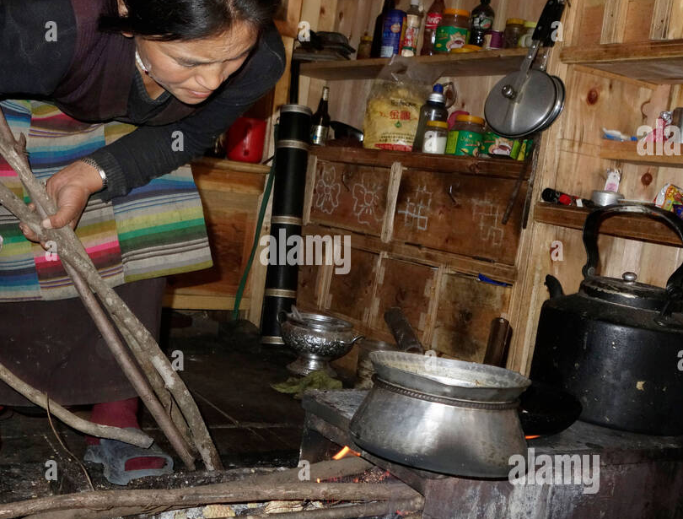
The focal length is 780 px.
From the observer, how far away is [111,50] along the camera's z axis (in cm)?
161

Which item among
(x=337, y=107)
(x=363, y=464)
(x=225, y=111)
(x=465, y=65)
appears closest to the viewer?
(x=363, y=464)

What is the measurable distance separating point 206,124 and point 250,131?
7.32 ft

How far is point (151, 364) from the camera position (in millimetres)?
1739

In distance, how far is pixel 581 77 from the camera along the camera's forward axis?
310 centimetres

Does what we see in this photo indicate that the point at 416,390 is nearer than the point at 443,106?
Yes

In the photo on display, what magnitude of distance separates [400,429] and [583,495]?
0.47m

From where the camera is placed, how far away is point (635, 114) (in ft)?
10.7

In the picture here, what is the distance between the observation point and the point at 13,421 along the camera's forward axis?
8.01 ft

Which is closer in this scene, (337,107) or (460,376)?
(460,376)

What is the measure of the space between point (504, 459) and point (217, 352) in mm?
2684

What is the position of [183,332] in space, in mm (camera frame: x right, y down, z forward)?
(-845, 388, 4136)

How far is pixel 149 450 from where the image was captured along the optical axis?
1.97m

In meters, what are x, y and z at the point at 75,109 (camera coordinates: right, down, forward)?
(-0.61, -0.35, 1.80)

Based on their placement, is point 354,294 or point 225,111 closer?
point 225,111

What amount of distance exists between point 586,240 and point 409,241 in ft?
5.29

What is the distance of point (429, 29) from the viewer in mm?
3886

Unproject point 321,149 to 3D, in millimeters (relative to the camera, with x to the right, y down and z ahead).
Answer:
(-107, -576, 4156)

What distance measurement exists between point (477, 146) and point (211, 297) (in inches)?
64.3

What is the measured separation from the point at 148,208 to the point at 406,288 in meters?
1.81

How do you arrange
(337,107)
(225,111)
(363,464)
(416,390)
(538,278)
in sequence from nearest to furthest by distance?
1. (416,390)
2. (363,464)
3. (225,111)
4. (538,278)
5. (337,107)

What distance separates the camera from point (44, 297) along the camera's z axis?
189 cm

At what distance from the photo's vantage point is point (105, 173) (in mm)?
1826
